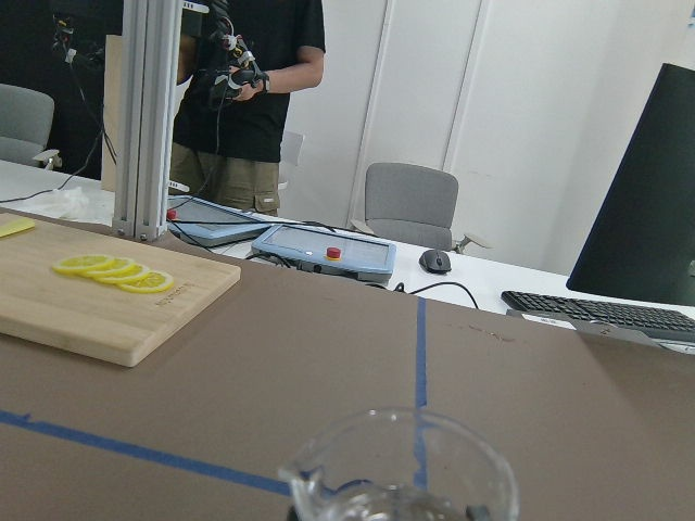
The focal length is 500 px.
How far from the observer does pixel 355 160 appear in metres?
2.522

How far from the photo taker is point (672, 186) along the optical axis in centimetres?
67.1

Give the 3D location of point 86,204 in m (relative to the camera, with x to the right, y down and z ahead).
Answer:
(-0.577, -0.119, 1.102)

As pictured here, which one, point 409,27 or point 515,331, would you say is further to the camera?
point 409,27

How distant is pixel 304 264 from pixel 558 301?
0.540 m

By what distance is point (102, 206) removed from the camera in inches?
46.98

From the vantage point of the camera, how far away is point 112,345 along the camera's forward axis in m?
0.405

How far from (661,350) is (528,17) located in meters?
2.047

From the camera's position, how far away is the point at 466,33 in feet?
7.553

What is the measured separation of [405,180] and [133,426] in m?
1.898

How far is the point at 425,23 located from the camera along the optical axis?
230.9cm

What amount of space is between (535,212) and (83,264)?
7.632 feet

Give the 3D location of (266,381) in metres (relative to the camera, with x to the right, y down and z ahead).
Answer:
(-0.070, 0.104, 0.426)

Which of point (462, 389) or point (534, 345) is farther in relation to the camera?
point (534, 345)

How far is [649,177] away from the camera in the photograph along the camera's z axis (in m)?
0.661

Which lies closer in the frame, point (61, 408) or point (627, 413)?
point (61, 408)

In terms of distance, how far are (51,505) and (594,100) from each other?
2584 millimetres

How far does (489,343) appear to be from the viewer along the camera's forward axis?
584mm

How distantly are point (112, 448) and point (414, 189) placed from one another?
1942 mm

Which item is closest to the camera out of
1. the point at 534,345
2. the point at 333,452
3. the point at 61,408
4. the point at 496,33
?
the point at 333,452

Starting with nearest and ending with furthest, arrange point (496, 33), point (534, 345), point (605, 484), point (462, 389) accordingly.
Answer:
point (605, 484) → point (462, 389) → point (534, 345) → point (496, 33)

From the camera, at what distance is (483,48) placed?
2312 millimetres

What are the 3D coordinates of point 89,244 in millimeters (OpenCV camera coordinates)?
(-312, -17, 604)
